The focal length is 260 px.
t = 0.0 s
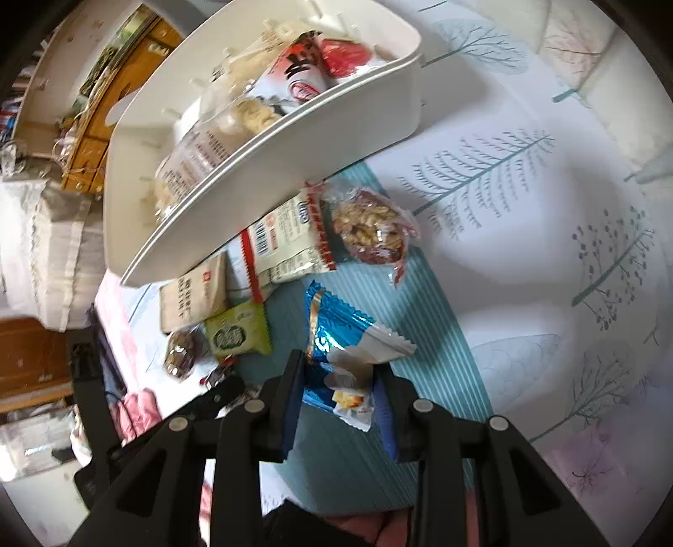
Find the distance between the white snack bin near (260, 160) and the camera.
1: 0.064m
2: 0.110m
2
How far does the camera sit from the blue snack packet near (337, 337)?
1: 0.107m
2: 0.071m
1
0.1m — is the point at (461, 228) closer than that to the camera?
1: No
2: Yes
1
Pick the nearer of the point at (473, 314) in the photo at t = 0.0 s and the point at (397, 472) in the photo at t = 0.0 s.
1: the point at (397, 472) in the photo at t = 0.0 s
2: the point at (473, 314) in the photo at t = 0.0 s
2
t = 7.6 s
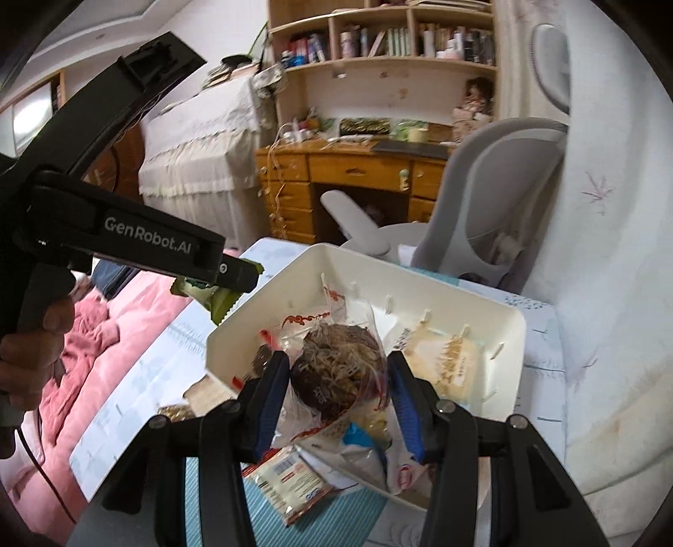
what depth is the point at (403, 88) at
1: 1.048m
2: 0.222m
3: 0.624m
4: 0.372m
1
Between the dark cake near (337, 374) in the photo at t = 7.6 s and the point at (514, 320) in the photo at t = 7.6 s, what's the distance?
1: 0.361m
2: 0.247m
2
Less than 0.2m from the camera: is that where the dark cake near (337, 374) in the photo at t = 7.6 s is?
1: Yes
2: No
1
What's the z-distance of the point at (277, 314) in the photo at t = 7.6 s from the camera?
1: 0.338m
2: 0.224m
1
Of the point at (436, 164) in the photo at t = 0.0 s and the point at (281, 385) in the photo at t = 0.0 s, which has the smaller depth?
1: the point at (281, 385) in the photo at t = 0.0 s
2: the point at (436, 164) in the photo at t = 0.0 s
1
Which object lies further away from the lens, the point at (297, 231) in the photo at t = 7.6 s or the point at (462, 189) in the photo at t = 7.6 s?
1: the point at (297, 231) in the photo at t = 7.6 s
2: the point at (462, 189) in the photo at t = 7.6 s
1
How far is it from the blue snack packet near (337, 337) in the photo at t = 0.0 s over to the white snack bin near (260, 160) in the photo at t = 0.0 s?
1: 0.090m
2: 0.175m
1
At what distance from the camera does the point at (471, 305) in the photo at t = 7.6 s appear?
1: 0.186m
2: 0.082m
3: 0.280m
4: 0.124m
3
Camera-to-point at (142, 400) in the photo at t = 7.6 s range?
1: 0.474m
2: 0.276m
2
